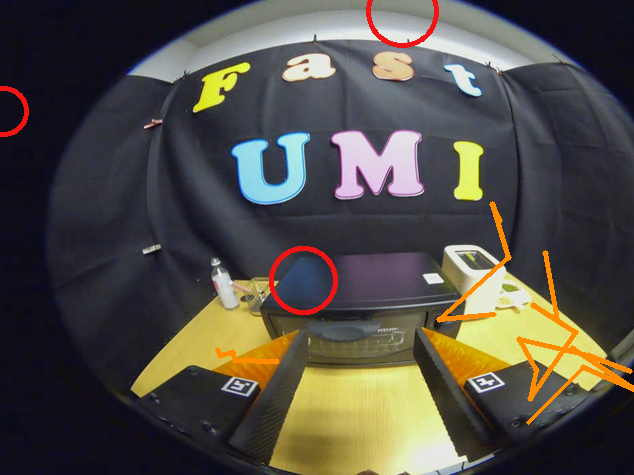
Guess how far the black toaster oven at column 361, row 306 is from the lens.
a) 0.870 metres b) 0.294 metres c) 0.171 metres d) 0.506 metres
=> b
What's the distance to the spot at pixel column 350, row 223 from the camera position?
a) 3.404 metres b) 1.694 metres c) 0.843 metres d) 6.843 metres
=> c
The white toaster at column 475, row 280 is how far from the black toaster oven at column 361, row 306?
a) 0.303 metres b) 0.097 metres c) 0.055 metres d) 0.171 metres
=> a
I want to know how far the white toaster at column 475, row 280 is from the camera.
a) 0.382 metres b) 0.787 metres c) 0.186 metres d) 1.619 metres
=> a
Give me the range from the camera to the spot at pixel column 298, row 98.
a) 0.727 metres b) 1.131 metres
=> a
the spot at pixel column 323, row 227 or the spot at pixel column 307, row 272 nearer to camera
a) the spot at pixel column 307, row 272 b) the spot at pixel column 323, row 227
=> a
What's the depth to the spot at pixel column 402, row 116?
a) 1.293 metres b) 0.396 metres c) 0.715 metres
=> c
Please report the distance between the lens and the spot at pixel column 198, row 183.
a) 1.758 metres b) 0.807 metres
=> b
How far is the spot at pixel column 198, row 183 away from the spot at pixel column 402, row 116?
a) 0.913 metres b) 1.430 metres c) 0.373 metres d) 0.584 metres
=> a
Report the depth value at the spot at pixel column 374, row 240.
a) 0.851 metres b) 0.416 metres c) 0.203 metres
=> a
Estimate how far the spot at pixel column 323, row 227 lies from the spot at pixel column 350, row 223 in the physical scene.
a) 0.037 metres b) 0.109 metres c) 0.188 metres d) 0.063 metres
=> b
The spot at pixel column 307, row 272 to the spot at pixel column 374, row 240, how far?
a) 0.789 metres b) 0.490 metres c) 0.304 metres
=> b
